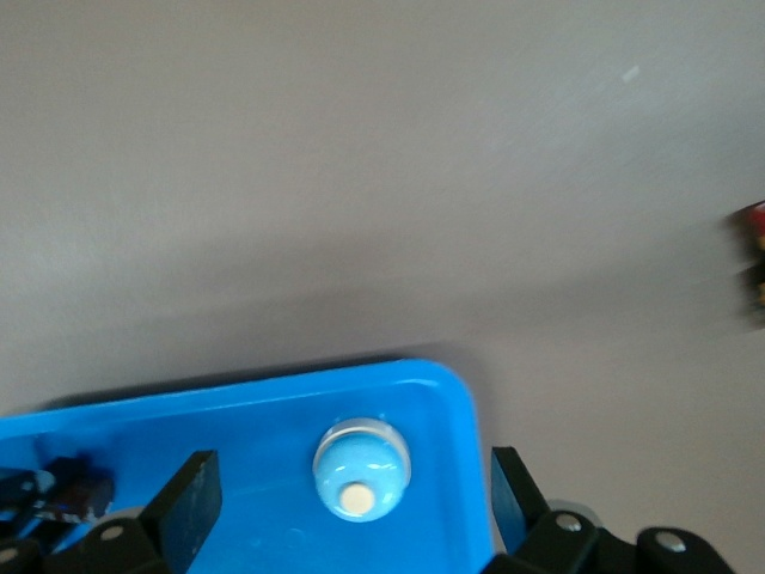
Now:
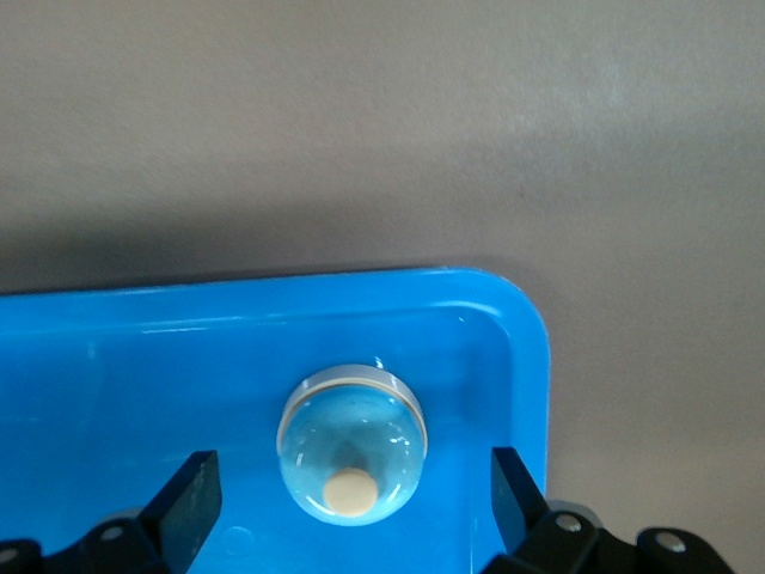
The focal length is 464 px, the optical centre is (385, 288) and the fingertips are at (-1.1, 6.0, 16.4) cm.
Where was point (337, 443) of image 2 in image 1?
[347, 468]
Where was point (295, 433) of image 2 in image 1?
[324, 464]
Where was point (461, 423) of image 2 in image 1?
[433, 454]
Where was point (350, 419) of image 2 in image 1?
[355, 453]
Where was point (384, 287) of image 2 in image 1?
[366, 374]
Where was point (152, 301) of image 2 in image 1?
[218, 394]
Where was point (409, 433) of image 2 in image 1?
[395, 461]
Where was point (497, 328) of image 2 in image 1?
[438, 395]
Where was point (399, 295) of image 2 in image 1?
[376, 378]
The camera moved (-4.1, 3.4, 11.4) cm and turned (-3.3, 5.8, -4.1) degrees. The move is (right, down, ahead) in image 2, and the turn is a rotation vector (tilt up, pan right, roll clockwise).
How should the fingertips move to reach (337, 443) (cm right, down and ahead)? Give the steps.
Match in image 1: (347, 468)
Lens distortion: small
Without the rotation = (347, 468) rotated by (3.3, -5.8, 4.1) degrees = (289, 435)
Disparity in x = 289 − 337 = -48 px
Pixels from centre = 289 − 385 = -96 px
Depth = (focal length × move right − pixels from centre × move ahead) / disparity = (464 × (-4.1) − (-96) × 11.4) / (-48) = (-1902.4 − (-1094.4)) / (-48) = -808 / (-48) = 16.8 cm
Right of the camera = (x − centre x) × depth / focal length = (337 − 385) × 16.8 / 464 = -1.7 cm
Down from the camera = (y − centre y) × depth / focal length = (443 − 288) × 16.8 / 464 = 5.6 cm
From the fingertips = (right, down, depth) − fingertips = (-1.7, 5.6, 16.8) − (-1.1, 6.0, 16.4) = (-0.6, -0.4, 0.4) cm
Would the fingertips close on that exact spot? maybe
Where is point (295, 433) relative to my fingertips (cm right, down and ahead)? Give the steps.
Match in image 1: (324, 464)
Lens distortion: small
Without the rotation = (324, 464) rotated by (3.3, -5.8, 4.1) degrees = (266, 431)
Disparity in x = 266 − 295 = -29 px
Pixels from centre = 266 − 385 = -119 px
Depth = (focal length × move right − pixels from centre × move ahead) / disparity = (464 × (-4.1) − (-119) × 11.4) / (-29) = (-1902.4 − (-1356.6)) / (-29) = -545.8 / (-29) = 18.8 cm
Right of the camera = (x − centre x) × depth / focal length = (295 − 385) × 18.8 / 464 = -3.6 cm
Down from the camera = (y − centre y) × depth / focal length = (433 − 288) × 18.8 / 464 = 5.9 cm
From the fingertips = (right, down, depth) − fingertips = (-3.6, 5.9, 18.8) − (-1.1, 6.0, 16.4) = (-2.5, -0.1, 2.4) cm
Would the fingertips close on that exact spot? no
